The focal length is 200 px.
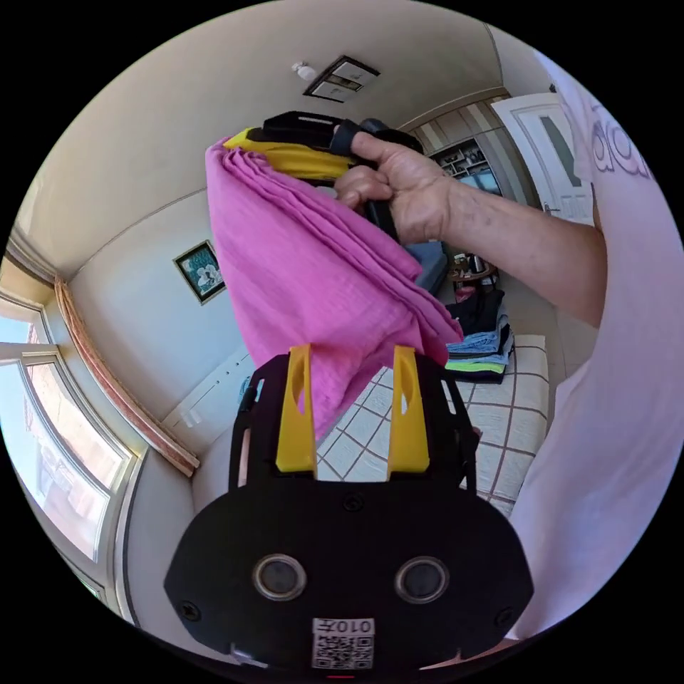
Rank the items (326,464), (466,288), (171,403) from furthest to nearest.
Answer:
(466,288) > (171,403) > (326,464)

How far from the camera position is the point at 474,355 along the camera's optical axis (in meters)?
0.81

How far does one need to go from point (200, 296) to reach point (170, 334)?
578mm

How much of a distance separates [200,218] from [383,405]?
3.08 meters

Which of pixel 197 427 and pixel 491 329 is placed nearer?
pixel 491 329

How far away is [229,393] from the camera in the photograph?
2.09m

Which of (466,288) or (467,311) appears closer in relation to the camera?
(467,311)

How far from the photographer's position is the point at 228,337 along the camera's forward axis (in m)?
2.20

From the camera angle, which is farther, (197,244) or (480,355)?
(197,244)

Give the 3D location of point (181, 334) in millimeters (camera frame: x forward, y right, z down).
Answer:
(1855, -1911, -151)

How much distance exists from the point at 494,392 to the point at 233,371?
2479 millimetres

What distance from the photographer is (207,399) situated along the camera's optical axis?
1.96 metres

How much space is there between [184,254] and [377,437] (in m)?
2.83

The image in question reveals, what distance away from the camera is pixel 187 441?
1.73 meters

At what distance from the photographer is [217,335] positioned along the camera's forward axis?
212.4cm

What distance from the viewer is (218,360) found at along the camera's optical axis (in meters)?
2.12

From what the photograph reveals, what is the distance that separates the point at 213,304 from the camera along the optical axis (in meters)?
2.09

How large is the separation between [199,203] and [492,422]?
3.70 m

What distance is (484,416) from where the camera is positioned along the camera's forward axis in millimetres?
745

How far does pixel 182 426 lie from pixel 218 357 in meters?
0.95

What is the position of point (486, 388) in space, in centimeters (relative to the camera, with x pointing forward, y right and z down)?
(83.7, 71.1, 20.6)

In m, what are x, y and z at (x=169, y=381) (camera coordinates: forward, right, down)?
(1.756, -2.034, 0.395)

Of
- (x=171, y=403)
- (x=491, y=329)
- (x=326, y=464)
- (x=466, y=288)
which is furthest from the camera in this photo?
(x=466, y=288)
